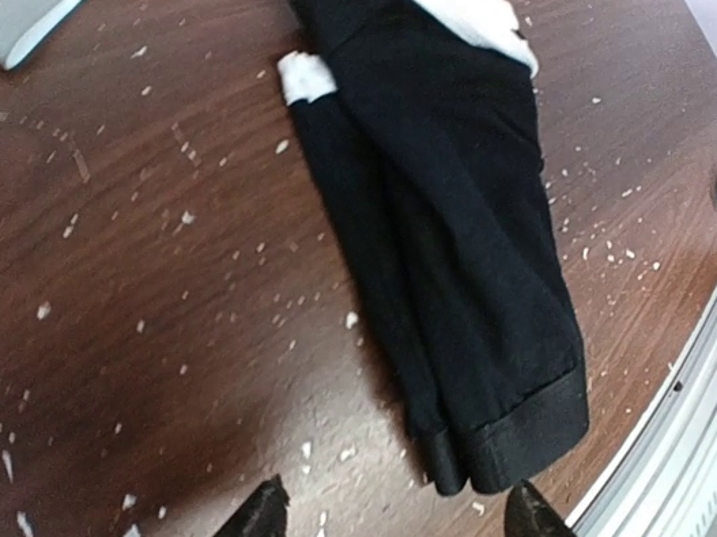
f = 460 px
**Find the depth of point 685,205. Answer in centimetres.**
I'd say 29.0 centimetres.

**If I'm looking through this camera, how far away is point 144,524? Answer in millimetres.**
Roughly 127 millimetres.

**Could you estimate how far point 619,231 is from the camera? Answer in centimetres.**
I'd estimate 24.5 centimetres.

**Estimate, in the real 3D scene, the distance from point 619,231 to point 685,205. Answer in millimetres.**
About 109 millimetres, straight-line.

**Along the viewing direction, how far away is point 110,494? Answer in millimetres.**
It's about 125 millimetres away.

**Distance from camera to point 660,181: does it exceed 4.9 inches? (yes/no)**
Yes

